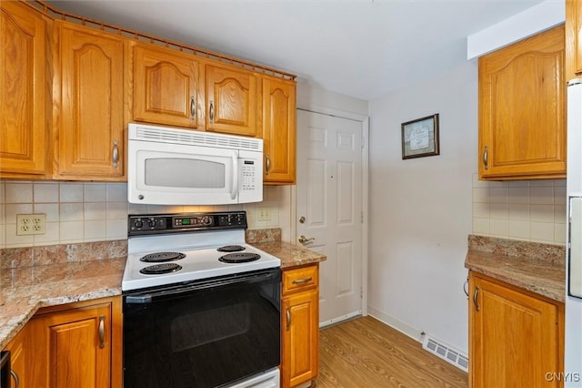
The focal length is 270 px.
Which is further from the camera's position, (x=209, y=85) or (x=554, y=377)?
(x=209, y=85)

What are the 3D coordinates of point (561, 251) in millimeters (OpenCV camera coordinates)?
(1569, 335, 1567)

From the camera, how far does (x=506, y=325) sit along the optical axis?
1.37m

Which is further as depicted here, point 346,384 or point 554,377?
point 346,384

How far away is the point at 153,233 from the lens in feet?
5.67

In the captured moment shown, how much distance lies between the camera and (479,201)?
1979 mm

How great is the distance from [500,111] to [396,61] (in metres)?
0.83

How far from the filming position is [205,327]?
54.9 inches

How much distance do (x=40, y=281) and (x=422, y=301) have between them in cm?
263

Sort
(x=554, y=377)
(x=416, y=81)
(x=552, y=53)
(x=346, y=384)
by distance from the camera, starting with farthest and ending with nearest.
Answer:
(x=416, y=81) → (x=346, y=384) → (x=552, y=53) → (x=554, y=377)

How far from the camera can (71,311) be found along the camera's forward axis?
1.15 metres

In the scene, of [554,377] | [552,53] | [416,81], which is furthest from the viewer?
[416,81]

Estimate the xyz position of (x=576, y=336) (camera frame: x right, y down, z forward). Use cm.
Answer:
(113, 57, 107)

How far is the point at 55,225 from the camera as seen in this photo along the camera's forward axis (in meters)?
1.55

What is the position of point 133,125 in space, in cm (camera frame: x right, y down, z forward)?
(-85, -37, 145)

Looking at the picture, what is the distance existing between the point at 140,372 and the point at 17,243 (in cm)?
98

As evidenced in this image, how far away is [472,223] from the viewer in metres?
2.02

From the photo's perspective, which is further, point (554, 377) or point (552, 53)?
point (552, 53)

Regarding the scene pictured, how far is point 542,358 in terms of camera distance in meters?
1.23

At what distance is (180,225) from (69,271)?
61cm

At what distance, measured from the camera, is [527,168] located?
149 centimetres

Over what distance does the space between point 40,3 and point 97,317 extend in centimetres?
149

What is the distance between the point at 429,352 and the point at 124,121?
2771 mm
